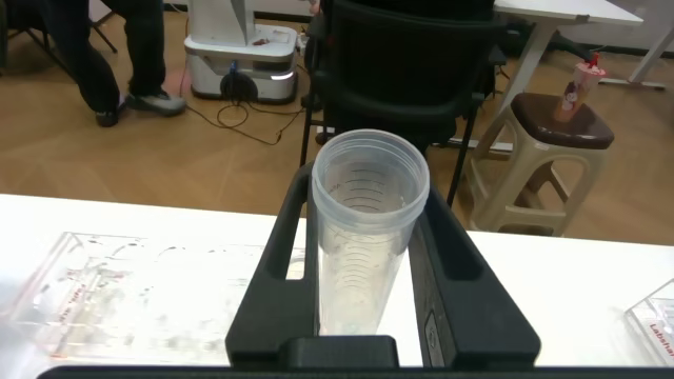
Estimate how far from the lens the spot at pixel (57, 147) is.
149.7 cm
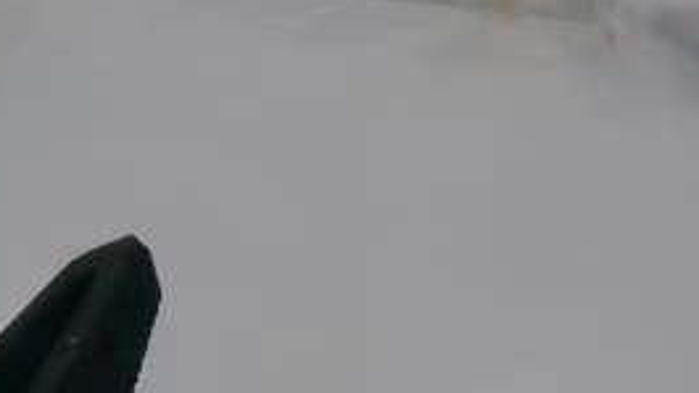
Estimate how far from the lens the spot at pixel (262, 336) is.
30.4 cm
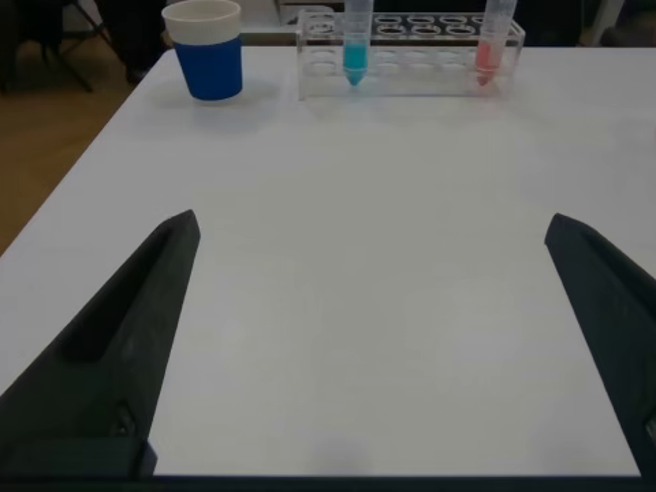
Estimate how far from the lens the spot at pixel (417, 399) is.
23.3 cm
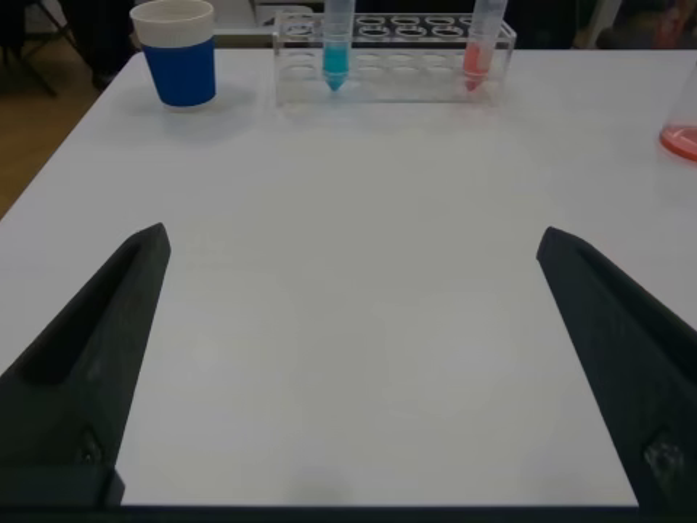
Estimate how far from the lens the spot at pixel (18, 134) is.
180.6 cm
